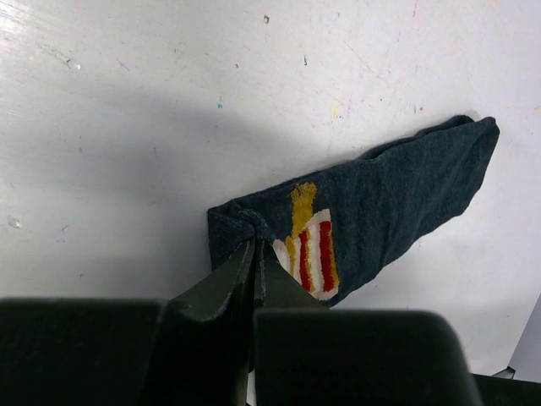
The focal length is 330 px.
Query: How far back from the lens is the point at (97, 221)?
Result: Roughly 4.7 inches from the viewpoint.
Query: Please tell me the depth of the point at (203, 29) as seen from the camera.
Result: 4.8 inches.
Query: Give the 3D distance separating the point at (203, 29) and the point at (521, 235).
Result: The distance is about 16.9 inches.
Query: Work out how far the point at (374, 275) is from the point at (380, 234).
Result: I get 1.2 inches.
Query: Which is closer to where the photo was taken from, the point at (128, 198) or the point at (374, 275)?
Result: The point at (128, 198) sits closer.
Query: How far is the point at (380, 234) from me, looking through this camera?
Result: Its depth is about 7.7 inches.
